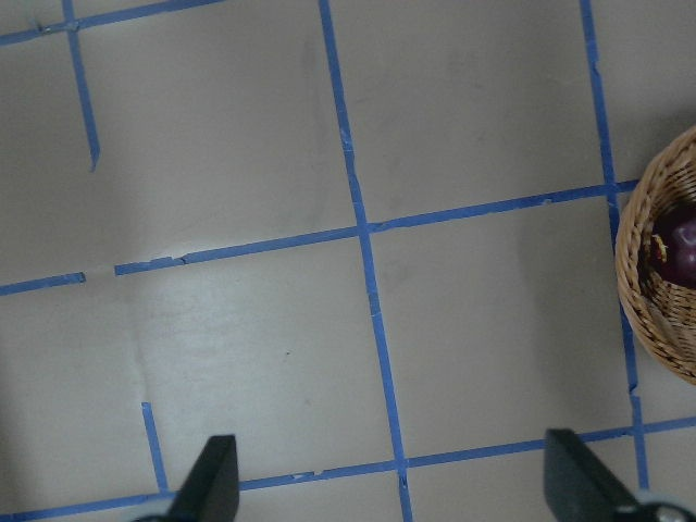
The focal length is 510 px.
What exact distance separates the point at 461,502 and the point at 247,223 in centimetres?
35.3

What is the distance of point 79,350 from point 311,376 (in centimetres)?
23.6

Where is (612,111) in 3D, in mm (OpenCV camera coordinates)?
(245, -139, 470)

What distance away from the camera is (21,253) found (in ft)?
1.649

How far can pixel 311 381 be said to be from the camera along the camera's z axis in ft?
1.655

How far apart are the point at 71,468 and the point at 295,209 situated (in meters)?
0.357

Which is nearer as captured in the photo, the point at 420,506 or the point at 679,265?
the point at 679,265

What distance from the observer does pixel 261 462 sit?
51.4cm

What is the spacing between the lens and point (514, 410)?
0.500 metres

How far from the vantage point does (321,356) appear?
0.502m

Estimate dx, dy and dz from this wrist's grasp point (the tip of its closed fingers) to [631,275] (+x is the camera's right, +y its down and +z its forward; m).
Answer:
(0.217, -0.046, 0.251)

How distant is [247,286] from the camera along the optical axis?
497 mm

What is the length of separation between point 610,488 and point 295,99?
43.3cm

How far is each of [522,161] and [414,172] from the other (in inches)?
4.00

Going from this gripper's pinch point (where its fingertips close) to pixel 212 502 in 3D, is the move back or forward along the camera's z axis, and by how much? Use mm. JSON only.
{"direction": "back", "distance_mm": 40}

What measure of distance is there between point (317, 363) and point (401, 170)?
207mm

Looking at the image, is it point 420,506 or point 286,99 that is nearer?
point 286,99

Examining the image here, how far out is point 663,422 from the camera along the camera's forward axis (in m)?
0.497

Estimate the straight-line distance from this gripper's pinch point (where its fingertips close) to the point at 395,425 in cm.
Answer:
36.3

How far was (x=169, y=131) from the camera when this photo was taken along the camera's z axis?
485mm

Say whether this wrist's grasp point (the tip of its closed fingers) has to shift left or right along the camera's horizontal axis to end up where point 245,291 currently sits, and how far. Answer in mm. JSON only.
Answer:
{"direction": "left", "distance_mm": 115}

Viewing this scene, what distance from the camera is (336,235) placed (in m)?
0.490

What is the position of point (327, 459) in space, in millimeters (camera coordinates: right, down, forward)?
(-23, 201, 512)

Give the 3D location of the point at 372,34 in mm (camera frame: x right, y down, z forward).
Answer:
(21, -211, 470)
